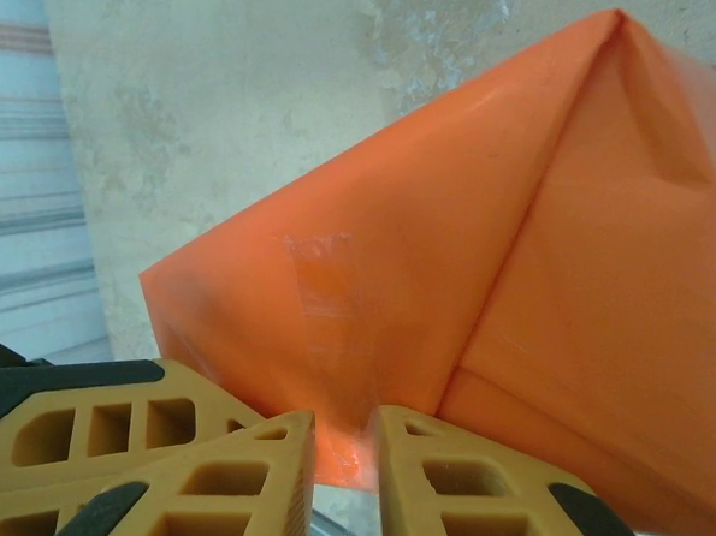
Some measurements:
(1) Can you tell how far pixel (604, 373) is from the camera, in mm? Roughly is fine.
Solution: 71 millimeters
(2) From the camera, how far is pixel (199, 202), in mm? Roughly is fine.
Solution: 405 millimeters
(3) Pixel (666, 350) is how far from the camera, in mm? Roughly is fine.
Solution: 67 millimeters
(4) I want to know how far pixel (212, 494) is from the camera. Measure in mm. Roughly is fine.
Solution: 73 millimeters
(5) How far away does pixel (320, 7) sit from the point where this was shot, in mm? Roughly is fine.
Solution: 272 millimeters
